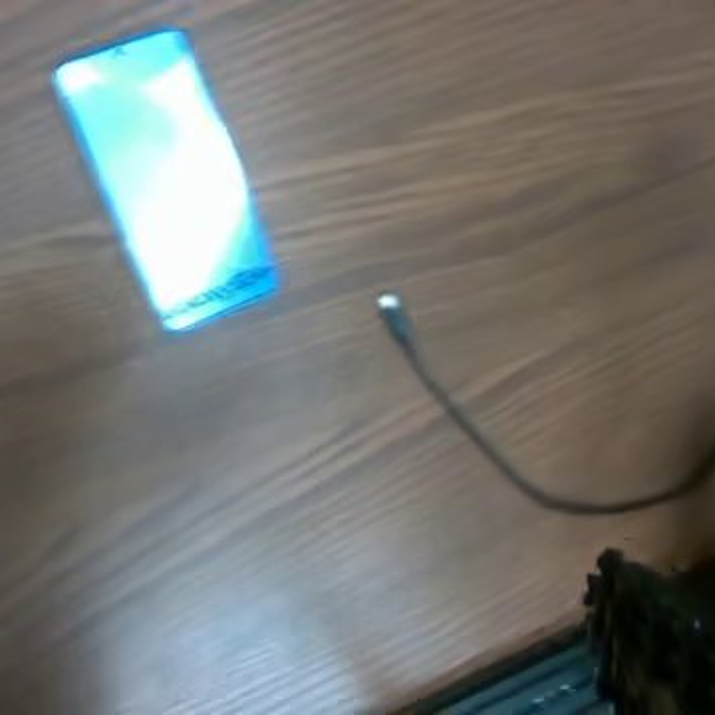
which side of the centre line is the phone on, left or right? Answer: left
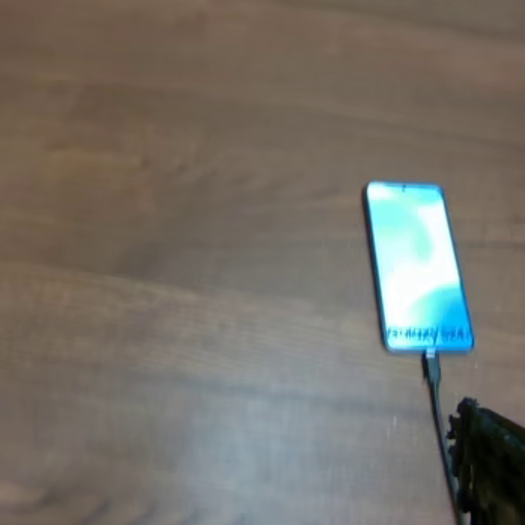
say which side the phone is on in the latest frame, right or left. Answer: right
